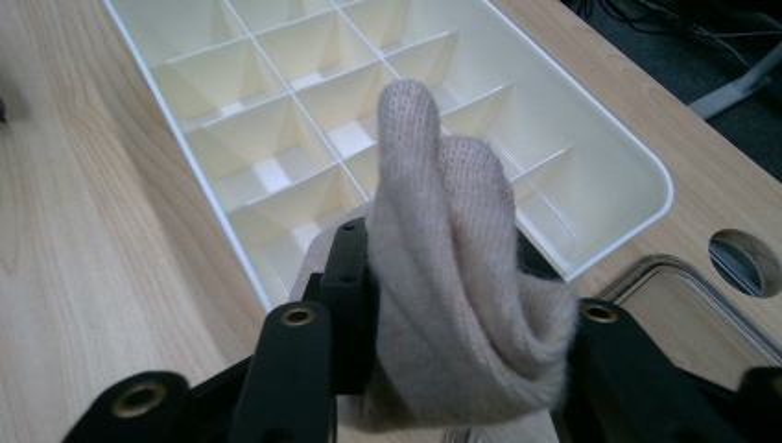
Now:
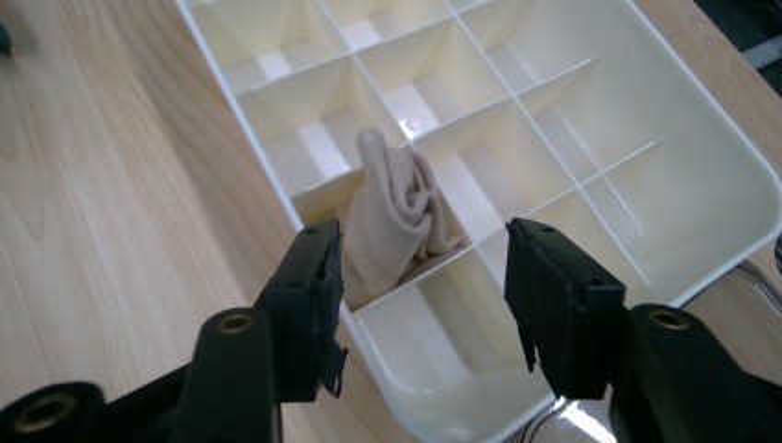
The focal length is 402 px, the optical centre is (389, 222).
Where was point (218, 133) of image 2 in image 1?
[181, 174]
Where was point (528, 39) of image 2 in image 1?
[457, 78]
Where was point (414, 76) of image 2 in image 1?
[357, 115]
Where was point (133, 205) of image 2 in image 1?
[101, 239]
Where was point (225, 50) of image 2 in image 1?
[189, 105]
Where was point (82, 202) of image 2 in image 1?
[54, 239]
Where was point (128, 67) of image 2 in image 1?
[106, 125]
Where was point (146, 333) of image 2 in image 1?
[103, 353]
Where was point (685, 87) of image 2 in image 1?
[579, 99]
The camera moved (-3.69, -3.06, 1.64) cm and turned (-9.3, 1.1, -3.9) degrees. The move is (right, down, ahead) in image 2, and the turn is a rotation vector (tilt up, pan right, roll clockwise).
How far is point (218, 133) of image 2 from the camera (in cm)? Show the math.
Match in image 1: (181, 174)
Lens distortion: small
With the camera's turn undone = (181, 174) rotated by (9.3, -1.1, 3.9) degrees = (169, 90)
Disparity in x = 169 - 218 = -49 px
Pixels from centre = 169 - 389 = -220 px
Depth = (focal length * move right - pixels from centre * move ahead) / disparity = (402 * (-3.69) - (-220) * 1.64) / (-49) = (-1483.38 - (-360.8)) / (-49) = -1122.58 / (-49) = 22.9 cm
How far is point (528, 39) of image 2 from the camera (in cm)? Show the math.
Match in image 1: (457, 78)
Lens distortion: small
With the camera's turn undone = (457, 78) rotated by (9.3, -1.1, 3.9) degrees = (467, 5)
Disparity in x = 467 - 528 = -61 px
Pixels from centre = 467 - 389 = 78 px
Depth = (focal length * move right - pixels from centre * move ahead) / disparity = (402 * (-3.69) - 78 * 1.64) / (-61) = (-1483.38 - 127.92) / (-61) = -1611.3 / (-61) = 26.4 cm
